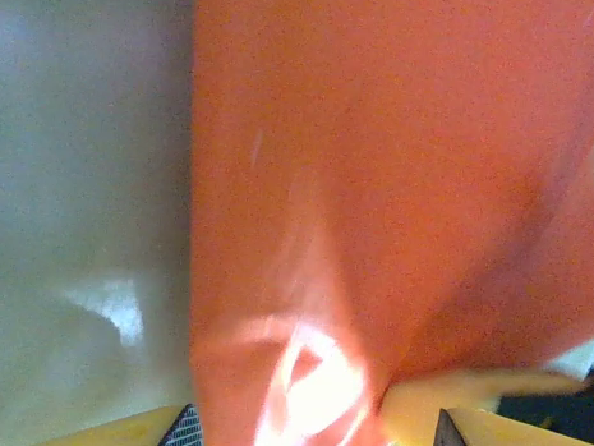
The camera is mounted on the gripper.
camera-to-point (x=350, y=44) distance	11 centimeters.
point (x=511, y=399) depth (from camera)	14 centimeters.
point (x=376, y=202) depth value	14 centimeters.
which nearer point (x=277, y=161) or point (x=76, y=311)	Point (x=76, y=311).
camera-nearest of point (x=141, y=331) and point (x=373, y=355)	Point (x=141, y=331).
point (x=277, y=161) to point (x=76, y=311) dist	5 centimeters.
